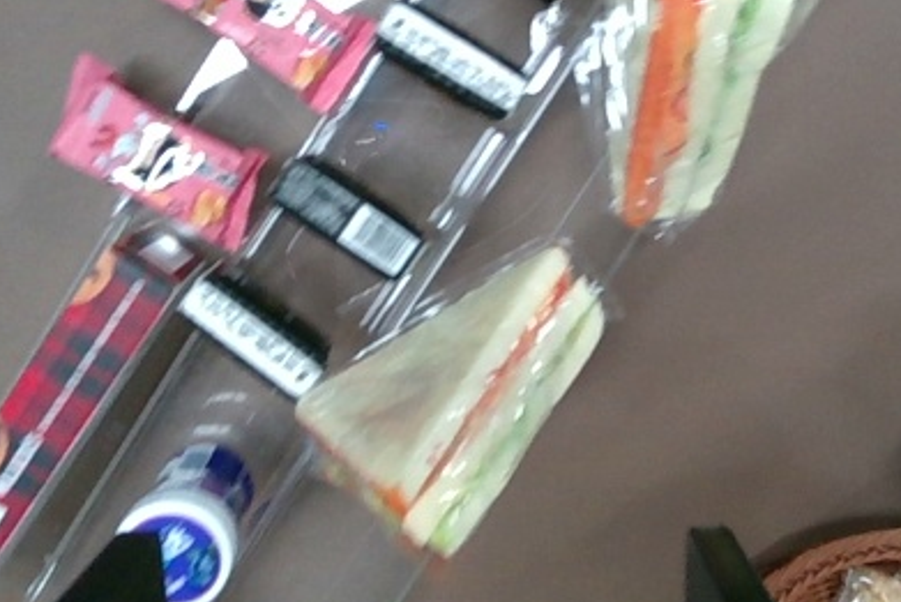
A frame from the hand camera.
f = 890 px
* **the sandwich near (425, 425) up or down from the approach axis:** down
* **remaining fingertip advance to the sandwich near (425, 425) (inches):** 6.8
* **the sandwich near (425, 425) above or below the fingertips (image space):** above
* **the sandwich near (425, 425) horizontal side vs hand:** left
